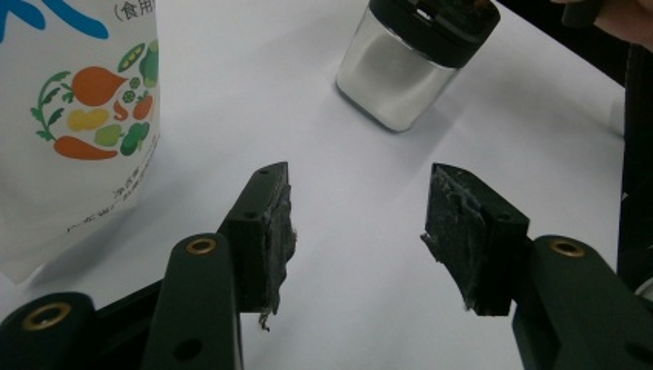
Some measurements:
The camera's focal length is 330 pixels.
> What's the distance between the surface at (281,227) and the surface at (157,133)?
Around 4.1 inches
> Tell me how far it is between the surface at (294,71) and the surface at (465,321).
Around 8.0 inches
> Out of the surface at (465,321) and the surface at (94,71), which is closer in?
The surface at (94,71)
